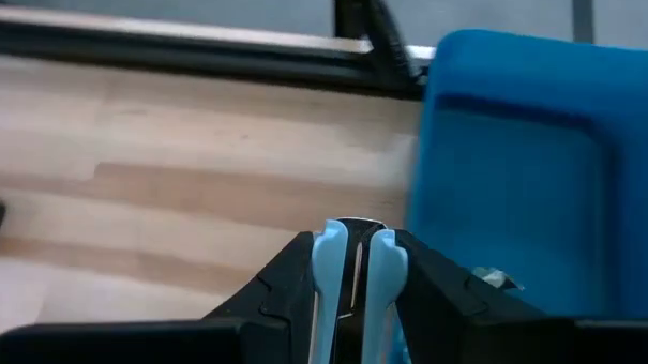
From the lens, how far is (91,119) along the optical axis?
0.244 meters

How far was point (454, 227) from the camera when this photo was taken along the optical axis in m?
0.206

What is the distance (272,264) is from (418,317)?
35 millimetres

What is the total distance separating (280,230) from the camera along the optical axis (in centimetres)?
21.7

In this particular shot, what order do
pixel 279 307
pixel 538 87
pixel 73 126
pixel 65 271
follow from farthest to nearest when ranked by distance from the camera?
pixel 73 126 → pixel 65 271 → pixel 538 87 → pixel 279 307

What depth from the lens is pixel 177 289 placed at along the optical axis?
209 millimetres

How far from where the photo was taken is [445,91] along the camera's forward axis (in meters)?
0.214

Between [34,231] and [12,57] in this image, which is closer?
[34,231]

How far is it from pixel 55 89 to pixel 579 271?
1.210 feet

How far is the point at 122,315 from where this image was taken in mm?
206

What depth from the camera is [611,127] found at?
7.78 inches

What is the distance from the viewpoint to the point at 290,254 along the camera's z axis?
0.284ft

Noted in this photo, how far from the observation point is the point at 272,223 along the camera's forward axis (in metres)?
0.219

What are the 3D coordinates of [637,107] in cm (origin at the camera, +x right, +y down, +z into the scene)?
(16.1, -3.8, 17.7)

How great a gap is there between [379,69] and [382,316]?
0.168 m

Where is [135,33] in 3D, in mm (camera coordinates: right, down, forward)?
(-135, -106, 246)

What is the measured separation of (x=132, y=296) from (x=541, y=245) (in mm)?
247

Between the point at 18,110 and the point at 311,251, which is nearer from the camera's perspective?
the point at 311,251

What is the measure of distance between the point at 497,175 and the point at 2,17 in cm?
36.9

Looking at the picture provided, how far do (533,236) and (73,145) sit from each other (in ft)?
1.006

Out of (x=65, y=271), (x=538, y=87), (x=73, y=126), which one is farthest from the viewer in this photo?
(x=73, y=126)

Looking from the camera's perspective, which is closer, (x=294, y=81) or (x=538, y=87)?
(x=538, y=87)

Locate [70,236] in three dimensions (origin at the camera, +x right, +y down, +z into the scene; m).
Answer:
(-0.165, 0.035, 0.221)
